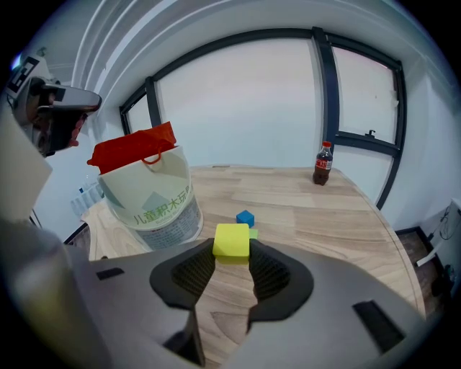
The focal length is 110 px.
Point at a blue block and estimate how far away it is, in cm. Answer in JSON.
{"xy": [245, 217], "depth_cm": 23.3}
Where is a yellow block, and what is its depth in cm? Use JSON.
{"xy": [231, 246], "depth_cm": 10.0}
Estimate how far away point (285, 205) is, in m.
0.288
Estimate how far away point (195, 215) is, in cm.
22.7
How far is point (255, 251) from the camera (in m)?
0.092
